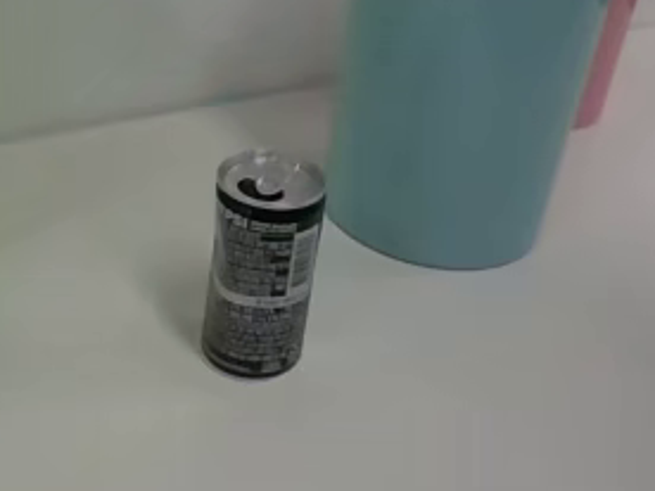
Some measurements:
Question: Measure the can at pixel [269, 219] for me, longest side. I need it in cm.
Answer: I'd put the can at pixel [269, 219] at 11 cm.

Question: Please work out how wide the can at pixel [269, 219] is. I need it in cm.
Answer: 5 cm

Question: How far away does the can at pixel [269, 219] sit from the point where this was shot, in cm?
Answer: I'd estimate 42 cm.

